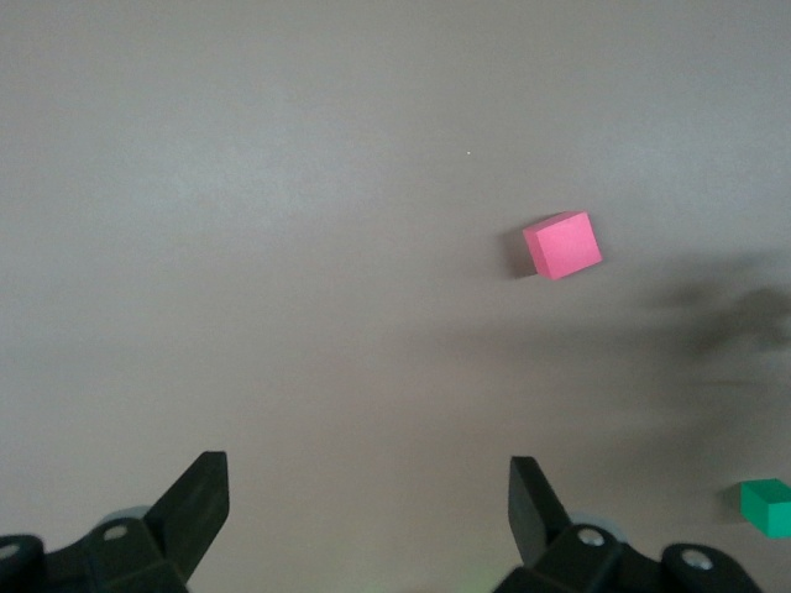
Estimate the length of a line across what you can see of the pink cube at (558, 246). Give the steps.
Physical size ≈ 7.3 cm
Edge pixels: (531, 256), (594, 233)
Size in pixels = √((594 − 531)² + (256 − 233)²) = 67 px
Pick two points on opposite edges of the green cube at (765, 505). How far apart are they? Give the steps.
Physical size ≈ 6.8 cm
Edge pixels: (765, 479), (765, 534)
Size in pixels = 534 − 479 = 55 px
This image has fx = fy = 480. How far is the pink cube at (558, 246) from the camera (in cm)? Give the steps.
Depth = focal length × physical size / size in pixels = 480 × 7.3 / 67 = 52.3 cm
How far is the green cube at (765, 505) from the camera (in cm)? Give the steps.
Depth = focal length × physical size / size in pixels = 480 × 6.8 / 55 = 59.3 cm
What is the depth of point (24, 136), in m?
0.573
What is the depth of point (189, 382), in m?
0.629
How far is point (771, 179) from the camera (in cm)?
57.3
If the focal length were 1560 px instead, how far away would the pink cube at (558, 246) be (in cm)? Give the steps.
Depth = focal length × physical size / size in pixels = 1560 × 7.3 / 67 = 170.0 cm
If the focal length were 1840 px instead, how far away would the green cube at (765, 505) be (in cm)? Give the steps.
Depth = focal length × physical size / size in pixels = 1840 × 6.8 / 55 = 227.5 cm
